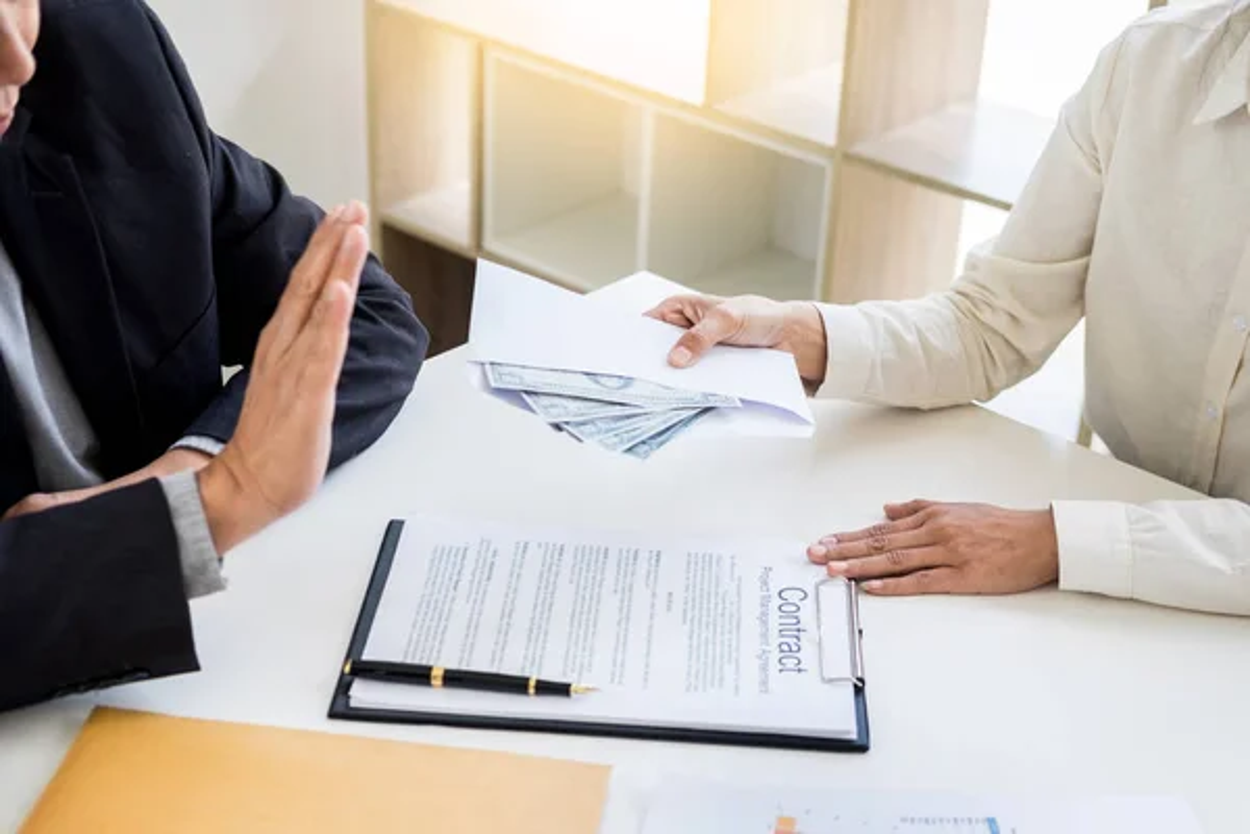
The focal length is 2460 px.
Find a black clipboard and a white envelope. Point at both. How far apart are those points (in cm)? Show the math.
Black clipboard: pixel (567, 726), depth ≈ 133.1 cm
White envelope: pixel (628, 349), depth ≈ 158.7 cm
Difference across the image ≈ 21.3 cm
Depth difference = 158.7 − 133.1 = 25.6 cm
Total distance = √(difference across the image² + depth difference²) = √(21.3² + 25.6²) = 33.3 cm
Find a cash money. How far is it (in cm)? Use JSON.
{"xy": [601, 388], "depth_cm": 152.7}
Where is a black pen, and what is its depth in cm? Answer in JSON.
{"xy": [459, 678], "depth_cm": 135.5}
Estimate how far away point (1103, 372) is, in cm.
176.5
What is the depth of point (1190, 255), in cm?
167.0
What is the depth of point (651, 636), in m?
1.396
